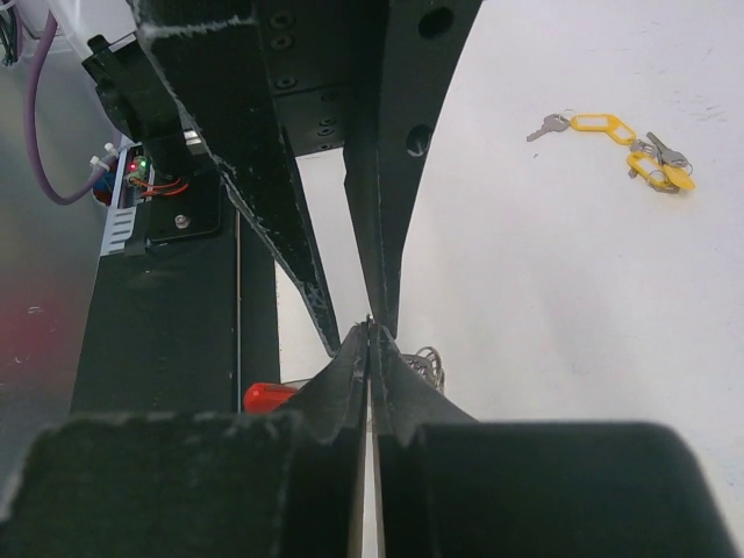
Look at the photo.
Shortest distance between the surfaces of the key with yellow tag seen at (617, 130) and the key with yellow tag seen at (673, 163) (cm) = 1
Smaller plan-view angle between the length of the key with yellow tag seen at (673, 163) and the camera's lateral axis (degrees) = 89
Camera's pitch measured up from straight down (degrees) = 31
